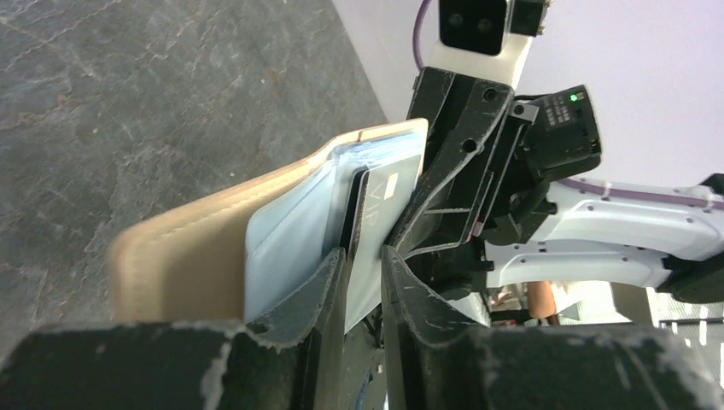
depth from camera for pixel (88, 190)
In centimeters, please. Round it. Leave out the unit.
22
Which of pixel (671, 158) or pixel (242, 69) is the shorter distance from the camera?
pixel (242, 69)
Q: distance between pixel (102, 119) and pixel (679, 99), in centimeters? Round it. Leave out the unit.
76
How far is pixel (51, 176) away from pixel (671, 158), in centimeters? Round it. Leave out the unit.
83
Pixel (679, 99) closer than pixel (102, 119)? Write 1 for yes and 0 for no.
0
